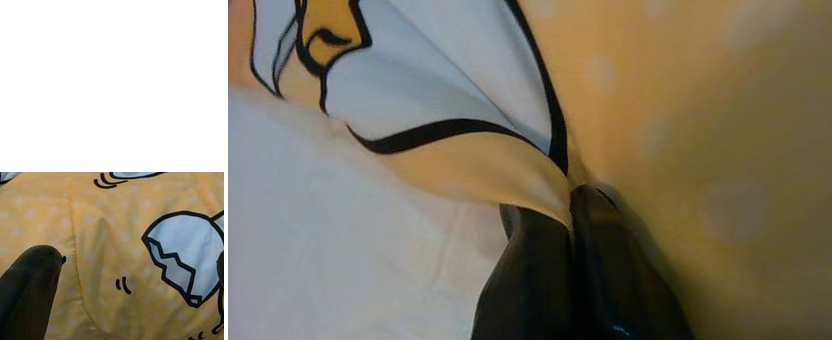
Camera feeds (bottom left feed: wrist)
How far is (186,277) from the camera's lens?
0.954 feet

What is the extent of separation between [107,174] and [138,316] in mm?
191

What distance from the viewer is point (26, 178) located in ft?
1.16

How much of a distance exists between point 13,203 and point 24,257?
26.5 centimetres

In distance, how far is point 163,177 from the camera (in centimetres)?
32.7

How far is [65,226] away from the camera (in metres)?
0.29

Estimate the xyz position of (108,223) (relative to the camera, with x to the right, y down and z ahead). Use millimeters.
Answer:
(-4, -39, 295)

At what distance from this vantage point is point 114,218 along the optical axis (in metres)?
0.30

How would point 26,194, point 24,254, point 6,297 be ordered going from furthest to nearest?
point 26,194 → point 24,254 → point 6,297

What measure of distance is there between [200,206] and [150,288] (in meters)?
0.12

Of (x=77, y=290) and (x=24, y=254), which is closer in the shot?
(x=24, y=254)

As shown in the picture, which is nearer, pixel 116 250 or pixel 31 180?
pixel 116 250

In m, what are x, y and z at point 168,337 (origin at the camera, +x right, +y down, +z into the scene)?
(0.073, 0.105, 0.329)

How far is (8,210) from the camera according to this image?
31.8 cm

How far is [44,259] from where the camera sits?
0.293ft

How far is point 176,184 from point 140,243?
0.323ft

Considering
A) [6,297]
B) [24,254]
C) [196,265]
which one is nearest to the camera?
[6,297]

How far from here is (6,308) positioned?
6.4cm

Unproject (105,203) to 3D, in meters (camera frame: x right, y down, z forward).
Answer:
(-0.008, -0.065, 0.305)

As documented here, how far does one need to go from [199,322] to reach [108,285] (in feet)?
0.40

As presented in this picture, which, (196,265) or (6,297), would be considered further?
(196,265)

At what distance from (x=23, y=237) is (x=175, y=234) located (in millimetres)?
181

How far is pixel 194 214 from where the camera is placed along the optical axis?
299 mm
